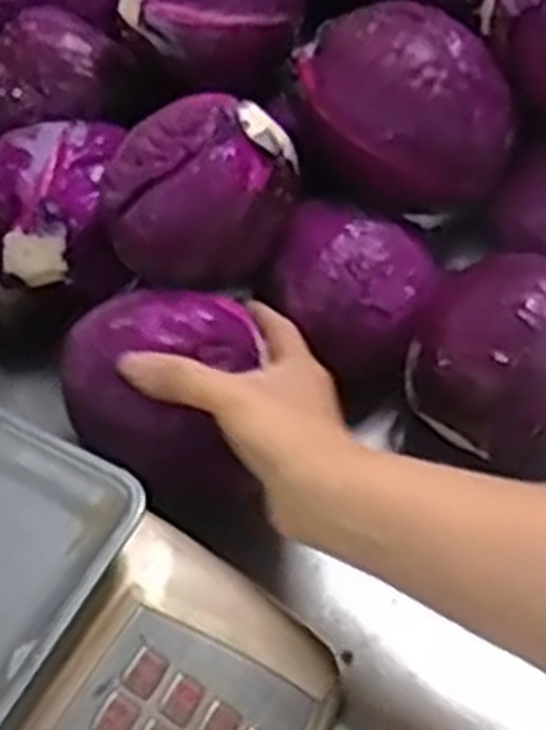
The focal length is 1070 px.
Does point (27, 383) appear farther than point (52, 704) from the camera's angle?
Yes

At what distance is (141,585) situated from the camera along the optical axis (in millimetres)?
468

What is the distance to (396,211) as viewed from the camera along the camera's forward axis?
22.31 inches

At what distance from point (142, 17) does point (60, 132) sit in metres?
0.08

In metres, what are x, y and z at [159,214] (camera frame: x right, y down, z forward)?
(-0.055, -0.072, 0.510)

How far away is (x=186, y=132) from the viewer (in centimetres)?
51.3

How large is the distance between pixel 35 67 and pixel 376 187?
0.725ft

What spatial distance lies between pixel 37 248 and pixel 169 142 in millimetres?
106

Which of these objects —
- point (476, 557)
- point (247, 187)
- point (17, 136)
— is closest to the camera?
point (476, 557)

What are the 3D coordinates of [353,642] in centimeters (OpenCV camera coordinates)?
(3.9, 13.2, 52.6)

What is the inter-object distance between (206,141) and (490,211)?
179 mm

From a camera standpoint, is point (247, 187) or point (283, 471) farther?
point (247, 187)

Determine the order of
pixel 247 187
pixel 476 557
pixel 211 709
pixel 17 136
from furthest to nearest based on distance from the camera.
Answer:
pixel 17 136
pixel 247 187
pixel 211 709
pixel 476 557

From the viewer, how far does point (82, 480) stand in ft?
1.50

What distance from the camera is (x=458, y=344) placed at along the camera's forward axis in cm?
53.7

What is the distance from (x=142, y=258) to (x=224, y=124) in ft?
0.25

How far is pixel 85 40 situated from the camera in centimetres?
63.7

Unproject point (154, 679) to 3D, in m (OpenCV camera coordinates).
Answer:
(-0.049, 0.129, 0.457)

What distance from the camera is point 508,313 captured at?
524mm

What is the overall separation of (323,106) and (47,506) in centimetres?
24.5

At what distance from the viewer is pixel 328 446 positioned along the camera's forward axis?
18.16 inches

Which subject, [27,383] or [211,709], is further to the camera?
[27,383]

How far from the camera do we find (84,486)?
1.495 feet
